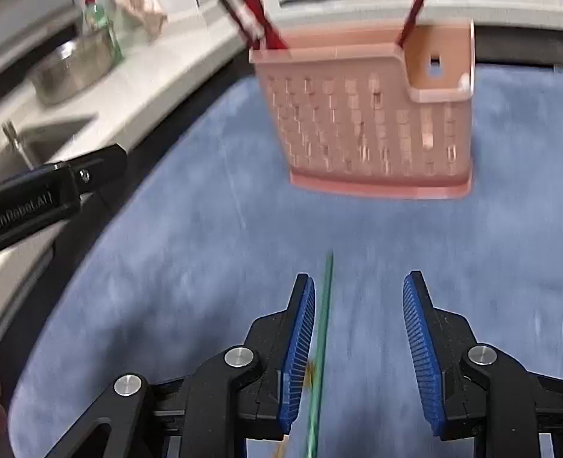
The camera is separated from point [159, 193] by 47.1 cm.
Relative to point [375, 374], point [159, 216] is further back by 19.9 cm.
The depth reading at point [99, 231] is 52.6 cm.
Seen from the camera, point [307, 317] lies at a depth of 10.6 cm.
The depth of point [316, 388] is 24.3 cm.
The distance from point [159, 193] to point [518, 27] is 68.0 cm.
